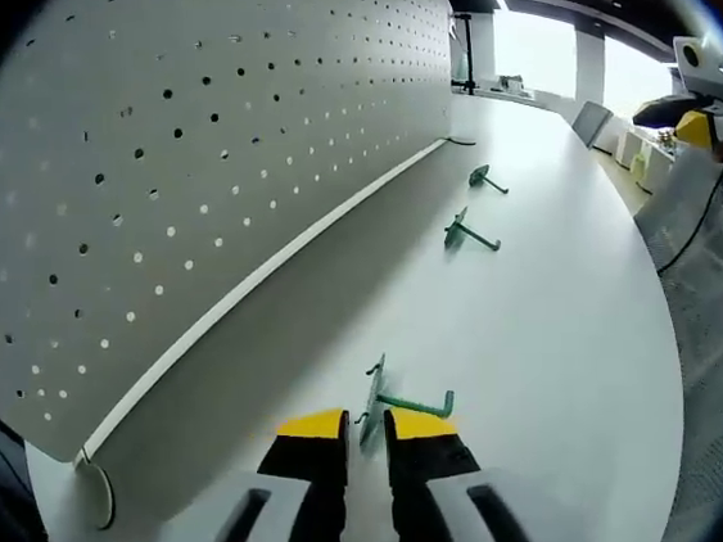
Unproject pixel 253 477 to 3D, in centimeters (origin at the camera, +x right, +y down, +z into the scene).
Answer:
(-3.0, 5.6, 5.5)

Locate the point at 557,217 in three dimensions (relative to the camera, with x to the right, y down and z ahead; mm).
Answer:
(218, -62, 241)

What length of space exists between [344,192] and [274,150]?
10.0cm

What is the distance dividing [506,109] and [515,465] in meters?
1.369

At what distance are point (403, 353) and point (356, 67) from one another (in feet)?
0.826

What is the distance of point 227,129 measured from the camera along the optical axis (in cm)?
13.9

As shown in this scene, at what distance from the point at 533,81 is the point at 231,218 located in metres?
5.740

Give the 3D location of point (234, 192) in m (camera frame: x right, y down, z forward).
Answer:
(-0.085, -0.054, 0.164)

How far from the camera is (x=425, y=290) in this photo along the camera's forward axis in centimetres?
18.1

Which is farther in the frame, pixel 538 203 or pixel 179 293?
pixel 538 203

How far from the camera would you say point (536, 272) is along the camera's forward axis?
18.2 centimetres

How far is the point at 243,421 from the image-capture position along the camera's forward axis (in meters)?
0.120

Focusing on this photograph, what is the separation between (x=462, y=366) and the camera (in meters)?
0.135

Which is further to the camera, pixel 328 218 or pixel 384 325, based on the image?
pixel 328 218

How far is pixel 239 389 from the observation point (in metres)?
0.135

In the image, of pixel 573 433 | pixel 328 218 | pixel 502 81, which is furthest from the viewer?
pixel 502 81

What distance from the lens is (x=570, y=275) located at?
175 millimetres

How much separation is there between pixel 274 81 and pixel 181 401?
22.0 cm

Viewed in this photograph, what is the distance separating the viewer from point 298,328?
16.7 centimetres

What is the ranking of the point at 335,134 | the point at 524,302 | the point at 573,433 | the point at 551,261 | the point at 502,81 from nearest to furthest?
the point at 573,433 < the point at 524,302 < the point at 551,261 < the point at 335,134 < the point at 502,81

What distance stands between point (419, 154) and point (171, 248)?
0.364 m

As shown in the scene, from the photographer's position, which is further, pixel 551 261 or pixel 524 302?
pixel 551 261

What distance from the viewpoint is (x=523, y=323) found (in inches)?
5.90
